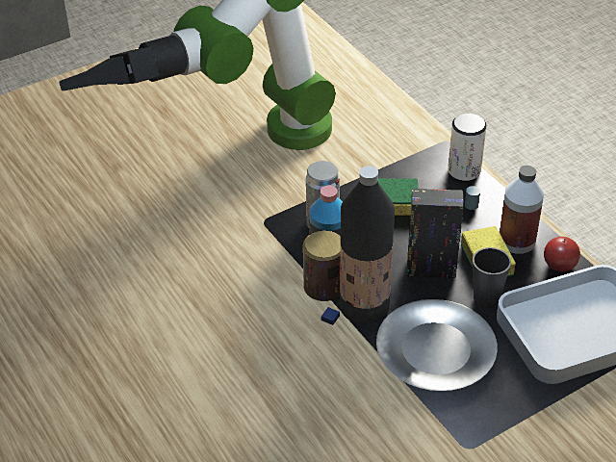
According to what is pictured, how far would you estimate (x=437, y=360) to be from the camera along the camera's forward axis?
6.497ft

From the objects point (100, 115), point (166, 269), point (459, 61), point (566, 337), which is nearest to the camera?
point (566, 337)

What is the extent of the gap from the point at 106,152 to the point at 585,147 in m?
1.586

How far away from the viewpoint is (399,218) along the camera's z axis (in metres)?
2.241

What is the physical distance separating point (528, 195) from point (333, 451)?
1.922 feet

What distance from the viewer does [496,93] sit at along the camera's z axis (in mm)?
3599

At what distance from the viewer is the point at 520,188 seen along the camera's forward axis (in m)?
2.083

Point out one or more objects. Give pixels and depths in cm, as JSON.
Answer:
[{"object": "bottle", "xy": [366, 250], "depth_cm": 192.3}, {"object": "can", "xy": [467, 146], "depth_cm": 225.1}]

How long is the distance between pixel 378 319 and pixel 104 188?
2.075 ft

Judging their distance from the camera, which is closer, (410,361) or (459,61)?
(410,361)

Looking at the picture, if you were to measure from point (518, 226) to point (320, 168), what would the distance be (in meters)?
0.373

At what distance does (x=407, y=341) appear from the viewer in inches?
79.20

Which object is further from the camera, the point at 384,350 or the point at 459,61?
the point at 459,61

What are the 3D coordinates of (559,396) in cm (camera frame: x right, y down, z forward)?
(41.2, 27.0, 192.8)

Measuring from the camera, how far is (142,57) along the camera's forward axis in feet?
6.590

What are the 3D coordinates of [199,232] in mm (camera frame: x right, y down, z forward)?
(-204, 3, 2218)

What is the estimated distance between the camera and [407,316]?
2043 mm

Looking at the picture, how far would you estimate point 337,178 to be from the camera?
2.136 m
